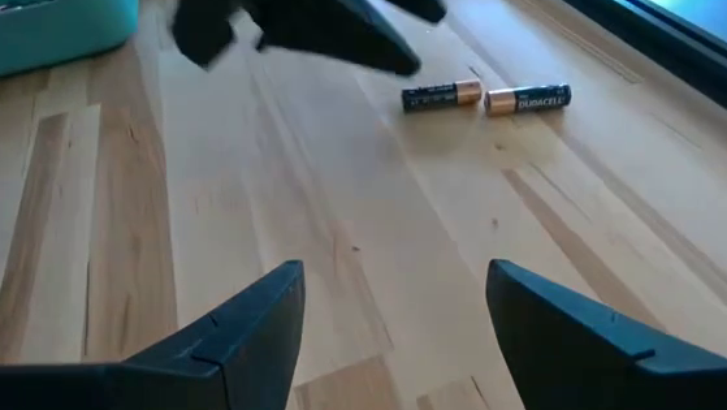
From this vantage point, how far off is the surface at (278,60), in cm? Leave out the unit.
31.8
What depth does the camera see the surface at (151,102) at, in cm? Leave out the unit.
30.1
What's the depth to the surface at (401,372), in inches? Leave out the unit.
6.7
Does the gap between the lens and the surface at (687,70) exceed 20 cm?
Yes
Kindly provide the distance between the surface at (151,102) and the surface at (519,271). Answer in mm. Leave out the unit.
291
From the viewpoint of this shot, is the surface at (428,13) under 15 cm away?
No
